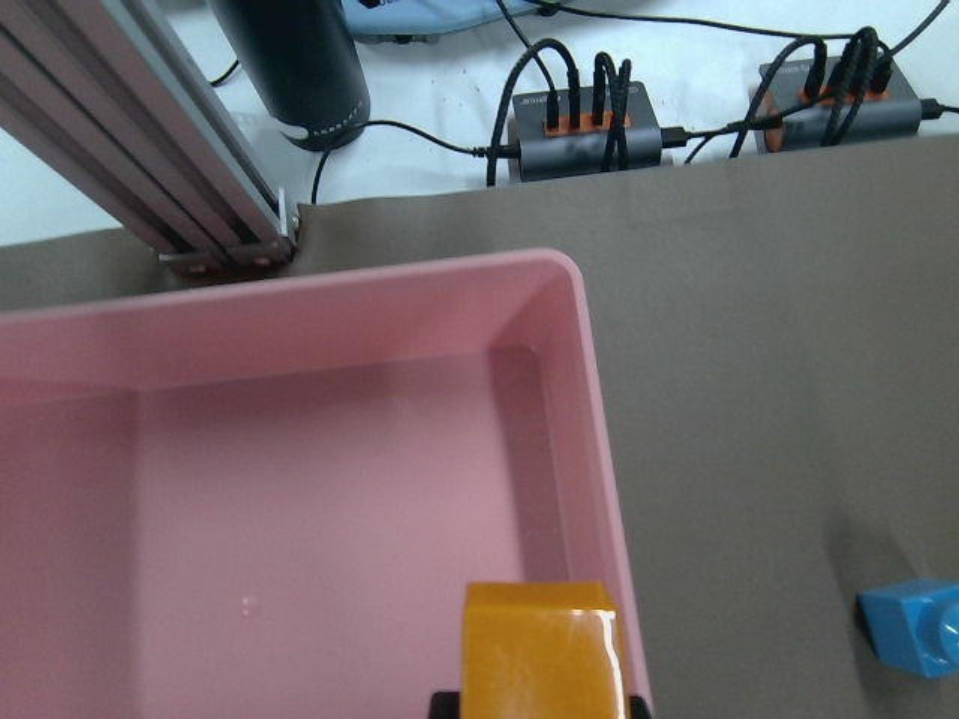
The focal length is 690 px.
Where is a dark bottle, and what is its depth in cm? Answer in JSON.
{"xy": [294, 48], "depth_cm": 40.5}
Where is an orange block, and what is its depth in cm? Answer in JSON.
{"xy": [544, 658], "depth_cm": 13.0}
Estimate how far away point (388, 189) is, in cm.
49.6
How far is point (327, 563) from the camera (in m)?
0.331
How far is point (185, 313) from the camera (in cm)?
26.7
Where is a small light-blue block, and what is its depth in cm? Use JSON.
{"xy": [910, 614], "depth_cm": 28.6}
